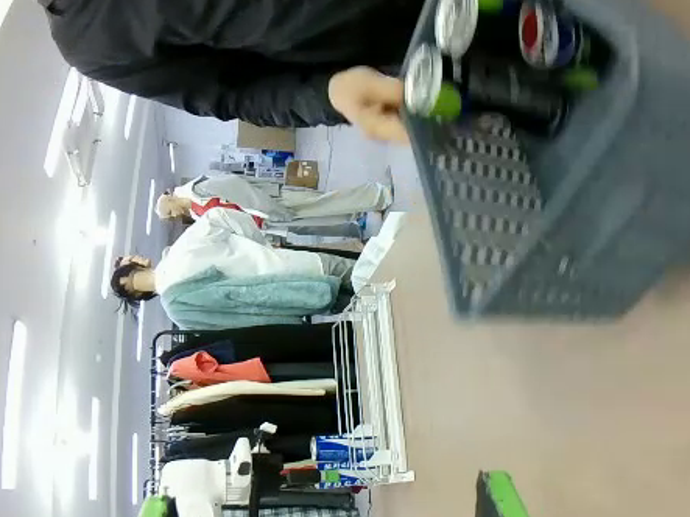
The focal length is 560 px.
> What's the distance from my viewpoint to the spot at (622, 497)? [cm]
43.5 cm
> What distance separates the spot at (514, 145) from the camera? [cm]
57.3 cm
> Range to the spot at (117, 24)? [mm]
663 mm
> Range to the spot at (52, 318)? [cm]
360.8 cm
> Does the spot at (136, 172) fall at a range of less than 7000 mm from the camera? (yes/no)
yes
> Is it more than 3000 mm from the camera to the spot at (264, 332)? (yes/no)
no
